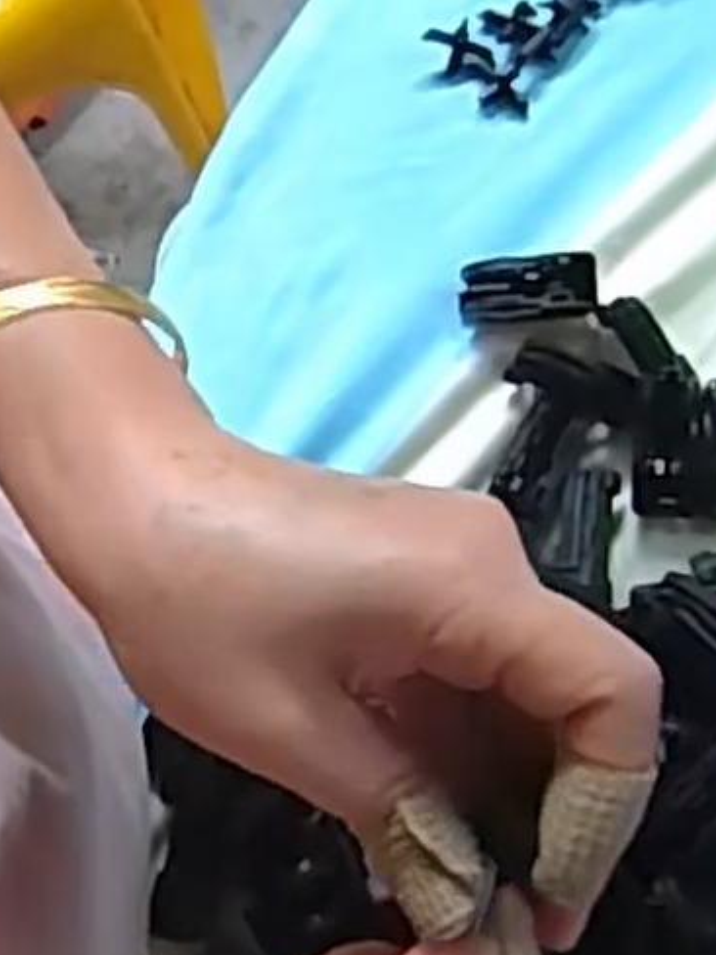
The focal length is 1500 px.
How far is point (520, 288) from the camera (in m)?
0.51
